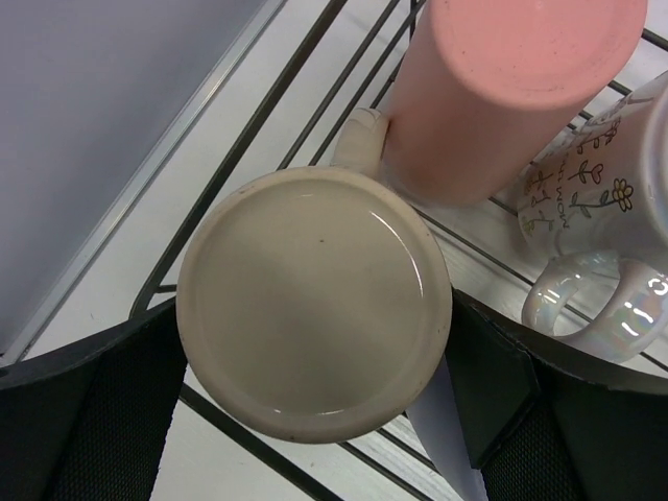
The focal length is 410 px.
Query: If the pink tumbler shifted slightly left in the frame, would the horizontal distance between the pink tumbler and the cream printed ceramic mug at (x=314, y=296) shrink?
Result: yes
Query: Someone behind the camera is looking at the cream printed ceramic mug. Which way should they turn their head to see the pink tumbler, left or right?
Result: right
